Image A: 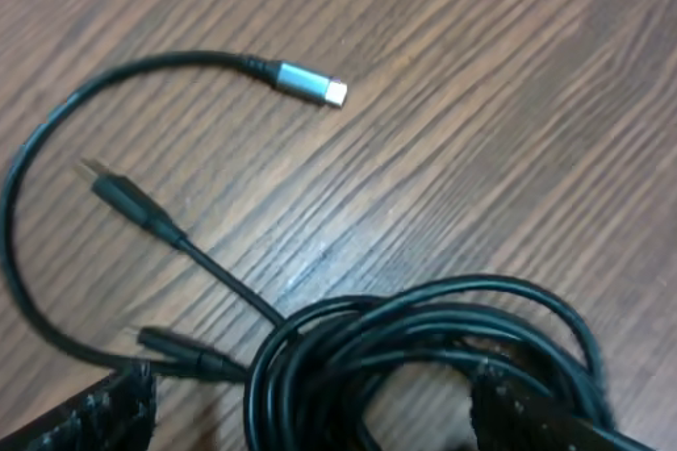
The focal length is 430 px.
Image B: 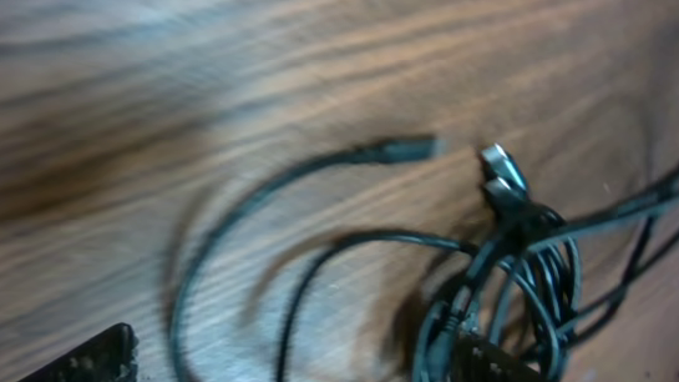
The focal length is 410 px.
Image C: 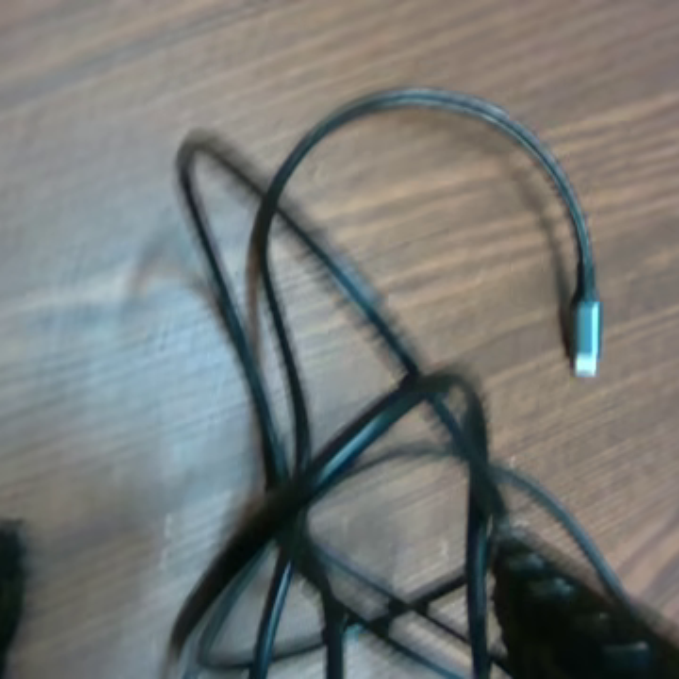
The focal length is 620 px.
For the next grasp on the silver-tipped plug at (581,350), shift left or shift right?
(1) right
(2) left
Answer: (1) right
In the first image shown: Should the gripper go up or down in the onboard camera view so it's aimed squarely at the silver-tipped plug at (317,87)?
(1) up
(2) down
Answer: (1) up
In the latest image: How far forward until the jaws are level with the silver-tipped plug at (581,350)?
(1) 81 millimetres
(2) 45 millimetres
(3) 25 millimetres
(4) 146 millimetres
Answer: (4) 146 millimetres
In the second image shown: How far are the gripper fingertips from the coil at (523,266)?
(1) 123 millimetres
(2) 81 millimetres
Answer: (1) 123 millimetres
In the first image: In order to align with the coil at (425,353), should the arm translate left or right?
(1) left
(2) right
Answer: (2) right
